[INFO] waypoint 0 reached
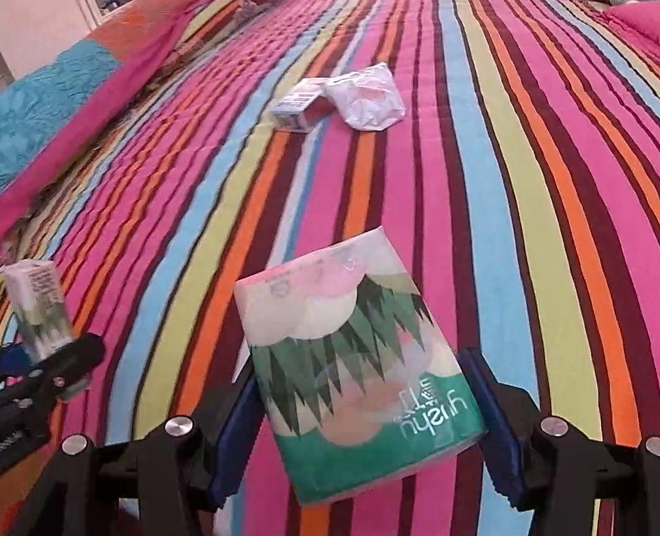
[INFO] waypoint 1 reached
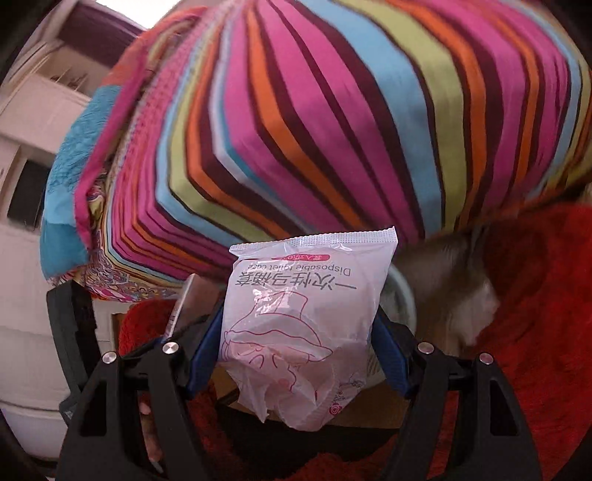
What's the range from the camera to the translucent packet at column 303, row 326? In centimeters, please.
around 8.8 cm

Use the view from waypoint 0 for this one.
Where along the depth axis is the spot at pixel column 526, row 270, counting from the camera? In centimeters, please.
around 22.7 cm

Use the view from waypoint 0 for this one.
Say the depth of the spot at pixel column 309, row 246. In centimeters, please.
around 29.3 cm

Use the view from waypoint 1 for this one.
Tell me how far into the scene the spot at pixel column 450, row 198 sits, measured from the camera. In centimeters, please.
around 23.7 cm

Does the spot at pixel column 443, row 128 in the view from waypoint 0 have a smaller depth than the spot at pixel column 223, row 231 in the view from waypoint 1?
no

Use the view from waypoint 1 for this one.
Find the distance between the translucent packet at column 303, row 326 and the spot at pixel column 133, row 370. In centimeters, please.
around 7.3 cm

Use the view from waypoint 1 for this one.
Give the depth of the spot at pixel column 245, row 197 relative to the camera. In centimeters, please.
around 23.1 cm

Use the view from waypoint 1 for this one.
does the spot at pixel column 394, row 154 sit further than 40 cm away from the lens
no

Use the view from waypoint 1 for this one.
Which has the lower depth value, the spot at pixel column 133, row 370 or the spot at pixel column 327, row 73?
the spot at pixel column 133, row 370

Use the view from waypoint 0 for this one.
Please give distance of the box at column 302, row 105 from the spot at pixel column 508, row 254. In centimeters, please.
around 26.7 cm

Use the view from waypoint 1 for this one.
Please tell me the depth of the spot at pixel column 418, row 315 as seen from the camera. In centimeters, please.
around 49.0 cm

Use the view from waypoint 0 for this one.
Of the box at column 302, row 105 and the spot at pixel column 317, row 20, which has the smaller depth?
the box at column 302, row 105

